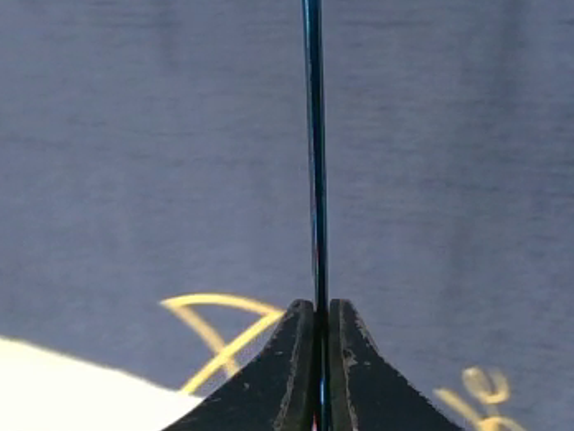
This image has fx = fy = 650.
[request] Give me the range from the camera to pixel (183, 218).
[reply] 24.3cm.
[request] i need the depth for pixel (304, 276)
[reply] 22.9cm.
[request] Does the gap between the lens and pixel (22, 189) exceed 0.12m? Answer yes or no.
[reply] Yes.
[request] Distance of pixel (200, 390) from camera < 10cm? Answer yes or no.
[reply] No.
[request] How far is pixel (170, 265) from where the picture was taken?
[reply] 25.3cm.
